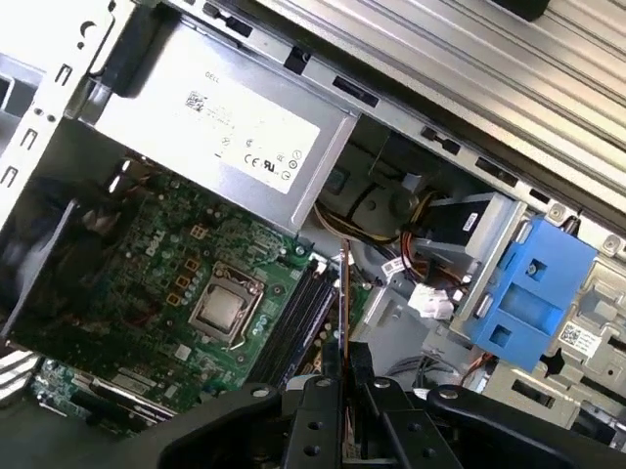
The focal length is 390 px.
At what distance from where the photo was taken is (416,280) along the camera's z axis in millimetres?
364

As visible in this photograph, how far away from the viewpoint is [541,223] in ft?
0.716

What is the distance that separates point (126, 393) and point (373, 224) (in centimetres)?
25.6

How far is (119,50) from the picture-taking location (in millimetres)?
203

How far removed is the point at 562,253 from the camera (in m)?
0.220

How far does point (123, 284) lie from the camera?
1.181 feet

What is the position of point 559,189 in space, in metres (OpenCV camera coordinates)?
(0.138, -0.028, 0.215)

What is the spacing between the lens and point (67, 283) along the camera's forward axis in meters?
0.263

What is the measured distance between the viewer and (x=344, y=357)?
0.149 m

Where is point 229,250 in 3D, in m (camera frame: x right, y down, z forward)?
(-0.079, 0.011, 0.364)

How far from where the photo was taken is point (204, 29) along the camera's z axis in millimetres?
213

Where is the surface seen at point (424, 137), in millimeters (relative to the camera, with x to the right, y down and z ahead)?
(62, -57, 215)

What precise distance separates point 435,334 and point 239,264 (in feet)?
0.618

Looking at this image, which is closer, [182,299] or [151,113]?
[151,113]

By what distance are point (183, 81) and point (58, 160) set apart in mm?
84

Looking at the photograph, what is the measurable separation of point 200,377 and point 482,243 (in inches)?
10.88

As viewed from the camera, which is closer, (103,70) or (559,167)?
(103,70)

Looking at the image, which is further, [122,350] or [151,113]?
[122,350]

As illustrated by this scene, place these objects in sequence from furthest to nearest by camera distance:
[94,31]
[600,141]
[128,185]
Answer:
[600,141] > [128,185] > [94,31]

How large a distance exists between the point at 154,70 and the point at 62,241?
113 millimetres

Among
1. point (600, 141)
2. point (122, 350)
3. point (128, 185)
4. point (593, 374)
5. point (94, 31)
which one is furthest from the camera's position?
point (600, 141)

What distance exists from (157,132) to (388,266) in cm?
22.2

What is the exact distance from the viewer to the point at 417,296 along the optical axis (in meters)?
0.271
